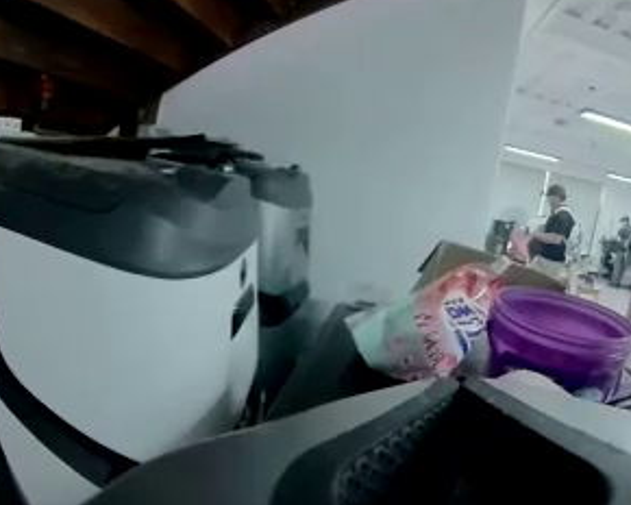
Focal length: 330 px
(1) What is the depth value of pixel (555, 375)?
A: 0.24 m B: 0.15 m C: 0.10 m D: 0.38 m
Solution: A
(2) Please tell me the depth of pixel (434, 414) as seen from the camera.
A: 0.44 m B: 0.09 m C: 0.15 m D: 0.26 m
Solution: B
(3) camera to pixel (564, 88) distance pls
A: 0.55 m B: 2.44 m C: 5.12 m D: 1.16 m
Solution: B
(4) What depth would a depth sensor at the camera report for pixel (336, 164)?
A: 0.52 m B: 0.89 m C: 1.52 m D: 0.30 m
Solution: C
